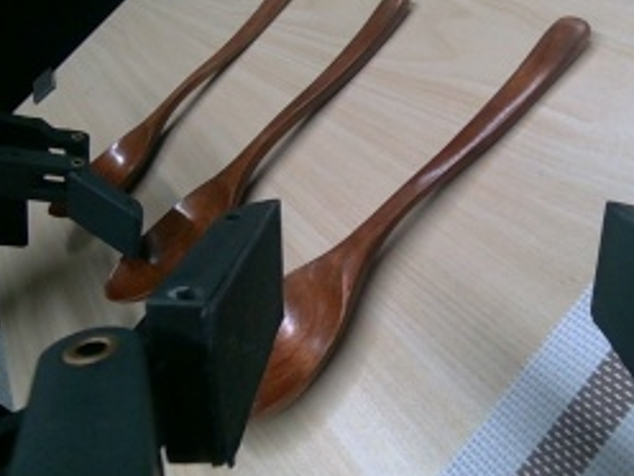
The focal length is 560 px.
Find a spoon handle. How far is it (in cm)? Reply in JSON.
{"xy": [561, 44], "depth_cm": 19.0}
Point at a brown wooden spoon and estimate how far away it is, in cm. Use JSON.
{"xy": [139, 272], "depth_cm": 22.4}
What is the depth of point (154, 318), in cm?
6.7
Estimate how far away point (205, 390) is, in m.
0.069
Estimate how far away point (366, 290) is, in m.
0.182
